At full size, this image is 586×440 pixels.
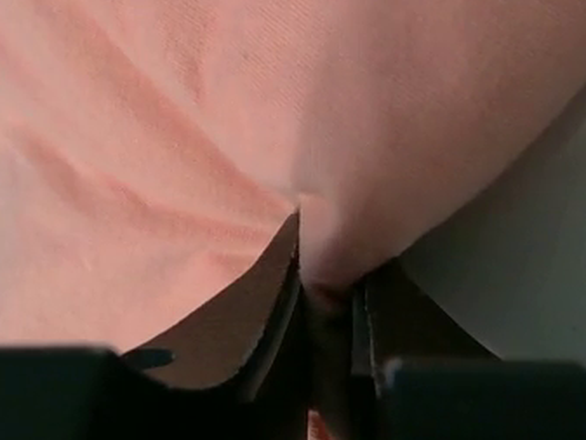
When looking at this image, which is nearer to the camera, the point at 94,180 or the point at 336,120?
the point at 336,120

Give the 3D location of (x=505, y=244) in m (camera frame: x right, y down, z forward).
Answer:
(0.038, 0.004, 0.119)

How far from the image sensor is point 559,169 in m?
0.107

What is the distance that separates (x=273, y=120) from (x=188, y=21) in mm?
29

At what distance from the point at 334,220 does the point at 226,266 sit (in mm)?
53

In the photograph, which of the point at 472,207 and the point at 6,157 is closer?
the point at 472,207

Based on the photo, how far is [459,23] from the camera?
9.7 centimetres

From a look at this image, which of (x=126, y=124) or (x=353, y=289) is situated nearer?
(x=353, y=289)

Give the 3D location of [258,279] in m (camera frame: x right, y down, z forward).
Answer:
(-0.005, 0.009, 0.107)

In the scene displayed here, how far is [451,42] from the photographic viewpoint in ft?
0.324

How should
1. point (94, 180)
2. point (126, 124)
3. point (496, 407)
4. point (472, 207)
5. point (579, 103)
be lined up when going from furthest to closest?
point (94, 180)
point (126, 124)
point (472, 207)
point (579, 103)
point (496, 407)

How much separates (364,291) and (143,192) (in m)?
0.083

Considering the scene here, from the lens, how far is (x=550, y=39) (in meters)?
0.093

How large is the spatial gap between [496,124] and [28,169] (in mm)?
151

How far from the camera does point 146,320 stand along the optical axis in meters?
0.191

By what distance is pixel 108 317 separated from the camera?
203 mm

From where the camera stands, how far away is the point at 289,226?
13.3cm

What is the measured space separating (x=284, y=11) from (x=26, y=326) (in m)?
0.160

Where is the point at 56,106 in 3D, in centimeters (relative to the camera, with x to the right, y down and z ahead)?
(-6.0, -2.9, 17.9)

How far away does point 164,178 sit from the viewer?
162 millimetres

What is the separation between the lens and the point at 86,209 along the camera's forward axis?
192 millimetres

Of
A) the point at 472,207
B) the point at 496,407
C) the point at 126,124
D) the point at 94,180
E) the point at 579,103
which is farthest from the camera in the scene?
the point at 94,180
